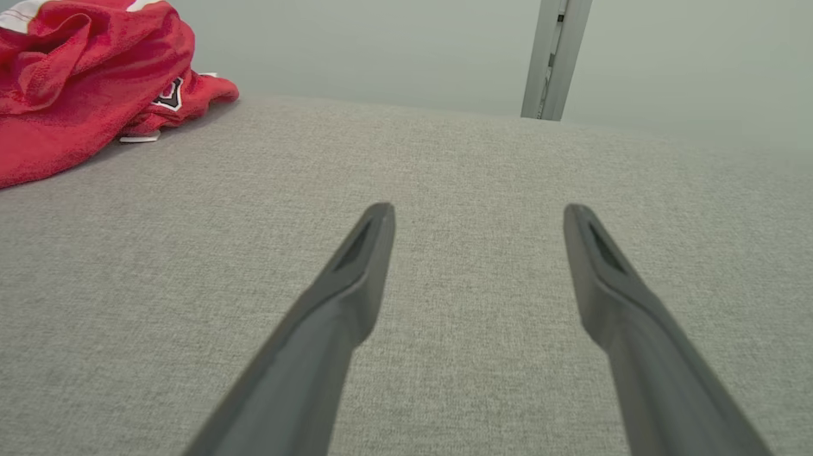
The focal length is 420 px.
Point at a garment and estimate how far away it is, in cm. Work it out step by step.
Position in the image: (60, 80)
Edge pixels: (23, 1), (79, 165)
Apparent size = √((79 - 23)² + (165 - 1)²) = 173 px
True size ≈ 12.5 cm
Distance from the camera = focal length × true size / apparent size = 420 × 12.5 / 173 = 30.3 cm
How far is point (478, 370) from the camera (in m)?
0.199
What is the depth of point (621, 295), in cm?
7.7
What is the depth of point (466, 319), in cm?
22.0
